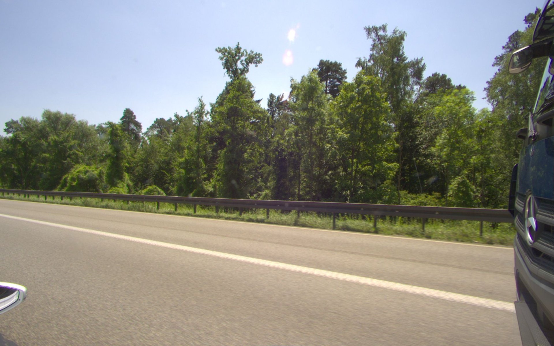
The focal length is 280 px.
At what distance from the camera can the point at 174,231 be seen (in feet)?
27.3

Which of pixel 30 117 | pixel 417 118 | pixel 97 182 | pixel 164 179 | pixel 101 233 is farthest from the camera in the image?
pixel 30 117

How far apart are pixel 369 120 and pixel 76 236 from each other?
55.4 ft

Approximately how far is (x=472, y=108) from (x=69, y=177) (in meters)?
44.5

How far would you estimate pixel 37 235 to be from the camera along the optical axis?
7642 mm

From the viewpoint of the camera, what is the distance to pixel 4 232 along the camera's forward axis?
8125 mm

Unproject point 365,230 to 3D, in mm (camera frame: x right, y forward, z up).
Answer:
(2613, 8383, -1492)

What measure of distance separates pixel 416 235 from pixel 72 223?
36.8ft

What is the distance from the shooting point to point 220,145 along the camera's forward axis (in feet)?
118

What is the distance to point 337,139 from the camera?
19.0 m

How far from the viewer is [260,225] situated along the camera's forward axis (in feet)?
30.9

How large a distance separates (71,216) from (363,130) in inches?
727

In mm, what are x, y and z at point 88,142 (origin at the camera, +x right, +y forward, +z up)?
(-32868, 49271, 6021)

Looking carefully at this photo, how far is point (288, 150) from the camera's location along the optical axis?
85.4ft

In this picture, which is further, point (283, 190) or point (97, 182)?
point (97, 182)

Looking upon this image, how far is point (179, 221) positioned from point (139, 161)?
39.4m

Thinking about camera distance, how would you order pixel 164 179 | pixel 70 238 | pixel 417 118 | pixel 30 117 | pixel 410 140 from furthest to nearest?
pixel 30 117 → pixel 164 179 → pixel 417 118 → pixel 410 140 → pixel 70 238

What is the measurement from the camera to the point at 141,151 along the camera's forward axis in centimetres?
4882

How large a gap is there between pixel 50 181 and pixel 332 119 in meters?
40.8

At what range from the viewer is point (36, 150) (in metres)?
51.3

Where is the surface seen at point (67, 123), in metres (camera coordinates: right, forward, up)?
(-35.23, 47.58, 8.91)

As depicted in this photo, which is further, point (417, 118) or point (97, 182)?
point (97, 182)
